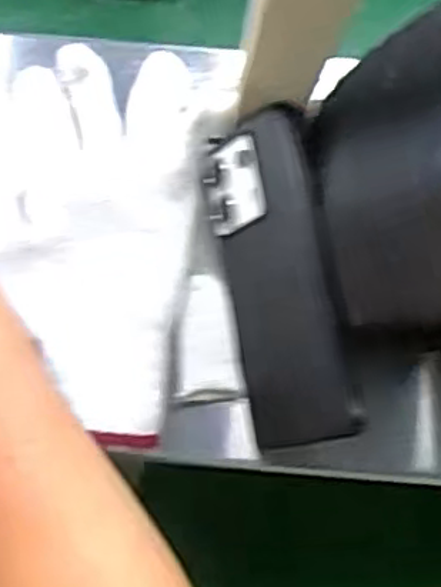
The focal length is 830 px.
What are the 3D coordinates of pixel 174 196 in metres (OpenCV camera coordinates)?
(-0.025, -0.053, 0.447)

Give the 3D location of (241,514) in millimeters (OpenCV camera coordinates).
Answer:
(20, 223, 906)

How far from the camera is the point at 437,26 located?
0.352 meters

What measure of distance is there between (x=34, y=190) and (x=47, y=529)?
0.692 feet

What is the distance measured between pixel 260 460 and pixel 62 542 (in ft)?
0.558

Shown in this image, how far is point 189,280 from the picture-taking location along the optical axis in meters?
0.455

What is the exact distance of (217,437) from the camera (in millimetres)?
447

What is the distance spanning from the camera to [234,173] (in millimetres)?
439

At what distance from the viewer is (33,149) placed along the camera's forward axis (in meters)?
0.467

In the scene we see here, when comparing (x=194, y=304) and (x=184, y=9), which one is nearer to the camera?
(x=194, y=304)

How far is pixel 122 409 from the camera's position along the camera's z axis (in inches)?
16.32

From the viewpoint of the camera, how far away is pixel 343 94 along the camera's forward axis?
0.434 meters

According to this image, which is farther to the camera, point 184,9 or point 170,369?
point 184,9

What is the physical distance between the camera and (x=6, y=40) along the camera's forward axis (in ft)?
1.539

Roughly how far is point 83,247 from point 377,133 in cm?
16.2

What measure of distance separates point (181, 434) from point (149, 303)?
0.231ft

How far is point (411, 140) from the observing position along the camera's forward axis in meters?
0.339

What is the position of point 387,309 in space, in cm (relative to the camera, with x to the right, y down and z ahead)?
(6.9, 0.5, 35.6)

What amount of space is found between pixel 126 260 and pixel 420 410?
0.172 meters

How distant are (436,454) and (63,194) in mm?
238
